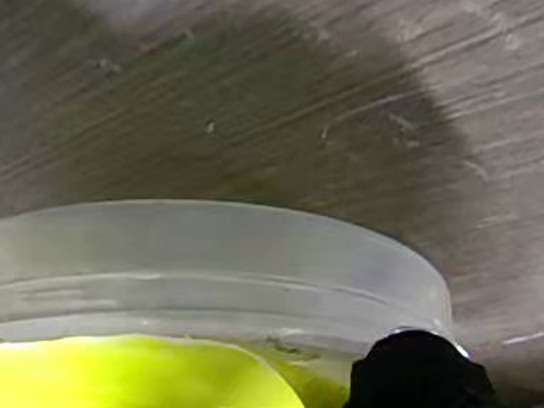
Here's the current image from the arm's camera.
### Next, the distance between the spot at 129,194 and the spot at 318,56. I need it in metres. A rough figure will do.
About 0.04 metres.

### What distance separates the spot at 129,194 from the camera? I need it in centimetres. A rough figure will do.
About 13 centimetres.

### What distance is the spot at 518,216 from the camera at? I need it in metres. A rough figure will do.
About 0.13 metres.

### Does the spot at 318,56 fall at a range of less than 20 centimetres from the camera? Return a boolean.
True

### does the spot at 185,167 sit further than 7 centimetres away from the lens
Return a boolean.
True

